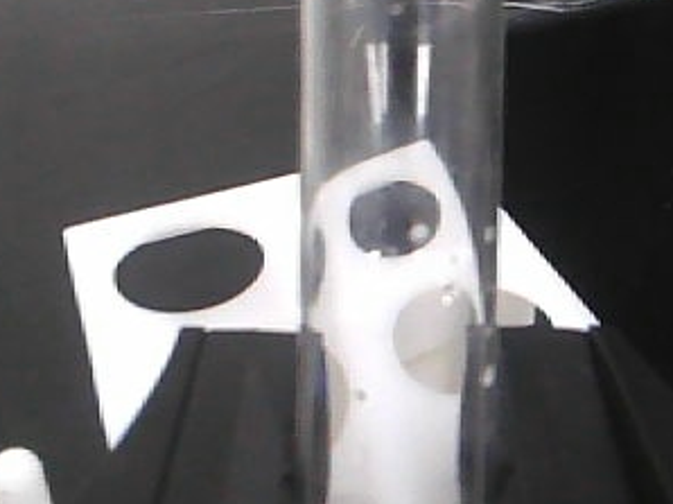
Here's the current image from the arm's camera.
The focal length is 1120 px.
straight-line distance the spot at column 37, row 258 to the spot at column 206, row 30 (cm) = 15.3
farther from lens, the spot at column 572, row 218 or the spot at column 296, row 380 = spot at column 572, row 218
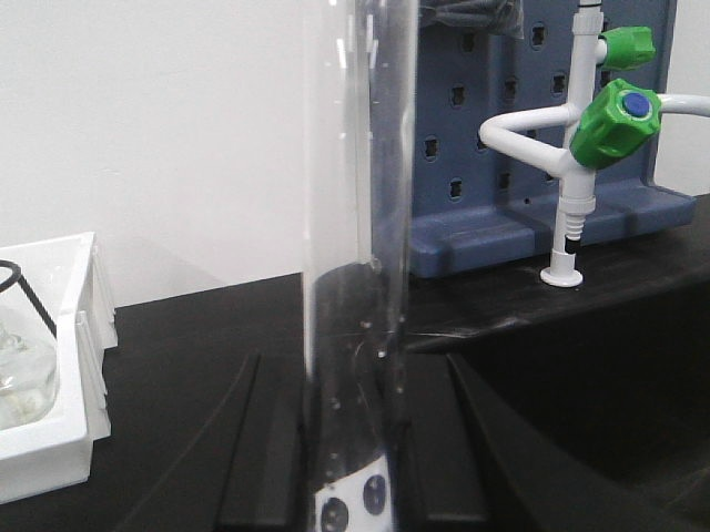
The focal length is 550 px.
straight-line distance the spot at column 690, row 109 to the spot at column 409, row 360 (cm) = 56.5
farther from lens, the spot at column 327, row 437 or the spot at column 244, row 335 = spot at column 244, row 335
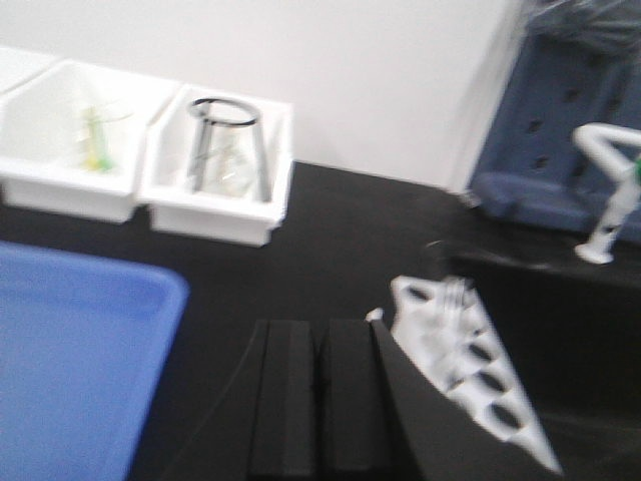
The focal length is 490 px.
straight-line distance the spot at column 553, row 220 to the spot at column 240, row 349 (cm) = 54.9
farther from lens, the spot at column 502, row 300 or the spot at column 553, row 220 = spot at column 553, row 220
